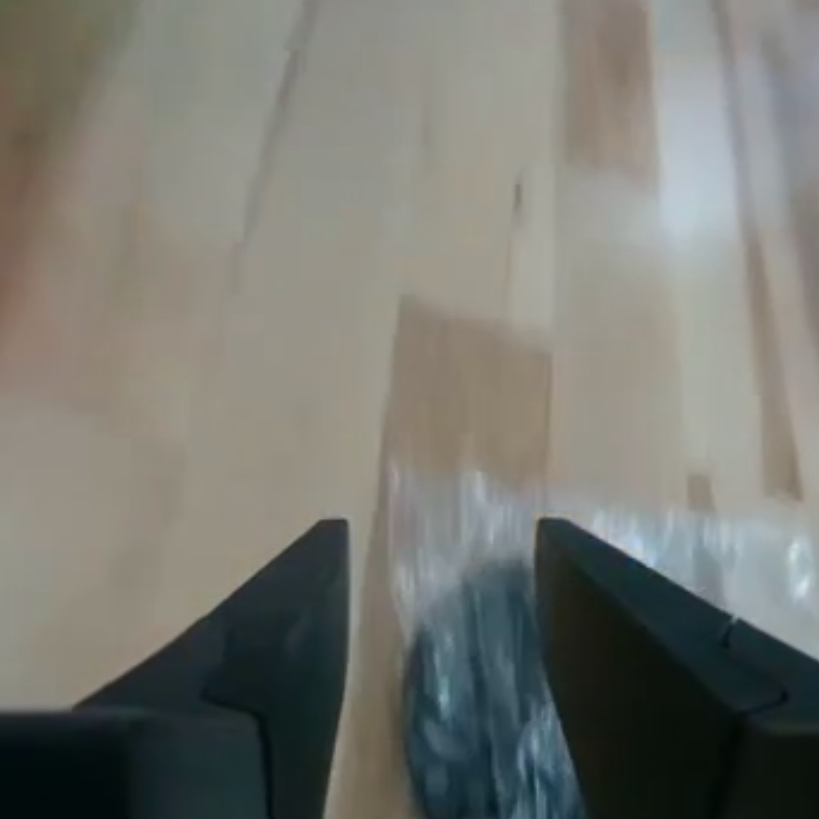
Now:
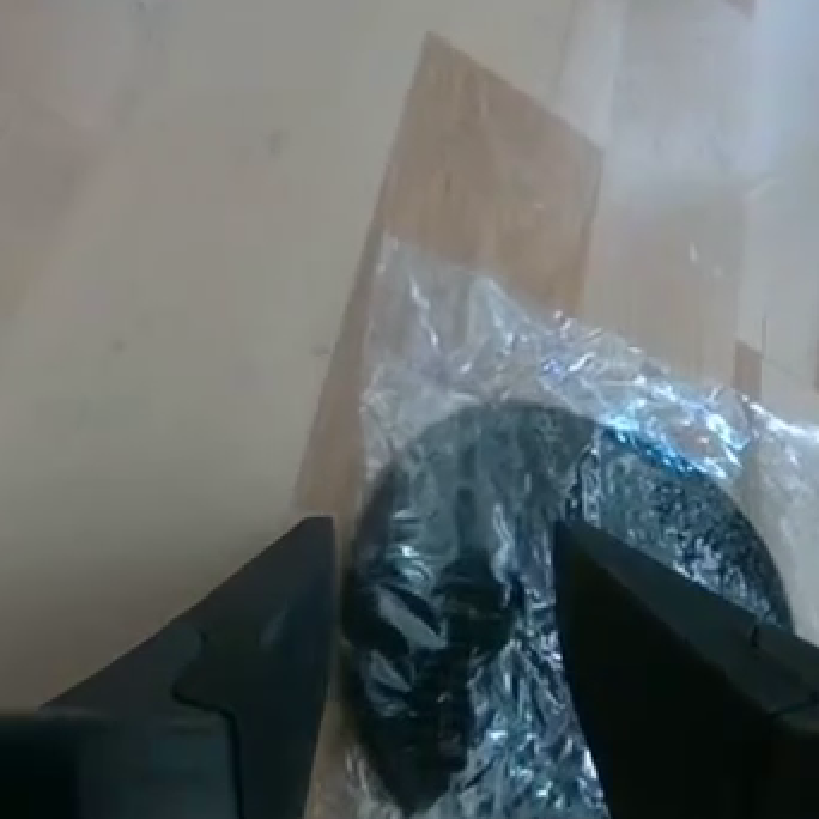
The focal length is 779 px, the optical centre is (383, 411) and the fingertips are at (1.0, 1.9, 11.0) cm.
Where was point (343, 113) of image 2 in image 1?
[350, 383]
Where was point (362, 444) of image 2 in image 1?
[398, 622]
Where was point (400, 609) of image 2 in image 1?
[441, 736]
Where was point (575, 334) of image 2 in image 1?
[548, 498]
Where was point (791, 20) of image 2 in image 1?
[695, 189]
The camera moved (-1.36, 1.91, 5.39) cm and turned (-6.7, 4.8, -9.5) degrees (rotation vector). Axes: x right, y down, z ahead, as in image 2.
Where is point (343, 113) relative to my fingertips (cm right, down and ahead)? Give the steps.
In image 1: (350, 383)
Lens distortion: small
Without the rotation = (350, 383) rotated by (6.7, -4.8, 9.5) degrees = (297, 280)
Parallax in y = 280 - 113 = 167 px
Pixels from centre = 280 - 411 = -131 px
Depth = (focal length × move down - pixels from centre × move ahead) / parallax = (779 × 1.91 - (-131) × 5.39) / 167 = (1487.89 - (-706.09)) / 167 = 2193.98 / 167 = 13.1 cm
Right of the camera = (x - centre x) × depth / focal length = (343 - 383) × 13.1 / 779 = -0.7 cm
Down from the camera = (y - centre y) × depth / focal length = (113 - 411) × 13.1 / 779 = -5.0 cm
Offset = (right, down, depth) - fingertips = (-0.7, -5.0, 13.1) - (1.0, 1.9, 11.0) = (-1.7, -6.9, 2.1) cm
Between the fingers? no
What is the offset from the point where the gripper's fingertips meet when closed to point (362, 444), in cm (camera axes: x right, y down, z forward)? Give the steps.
In image 1: (398, 622)
Lens distortion: small
Without the rotation = (398, 622) rotated by (6.7, -4.8, 9.5) degrees = (306, 522)
Parallax in y = 522 - 444 = 78 px
Pixels from centre = 522 - 411 = 111 px
Depth = (focal length × move down - pixels from centre × move ahead) / parallax = (779 × 1.91 - 111 × 5.39) / 78 = (1487.89 - 598.29) / 78 = 889.6 / 78 = 11.4 cm
Right of the camera = (x - centre x) × depth / focal length = (362 - 383) × 11.4 / 779 = -0.3 cm
Down from the camera = (y - centre y) × depth / focal length = (444 - 411) × 11.4 / 779 = 0.5 cm
Offset = (right, down, depth) - fingertips = (-0.3, 0.5, 11.4) - (1.0, 1.9, 11.0) = (-1.3, -1.4, 0.4) cm
Between the fingers? maybe
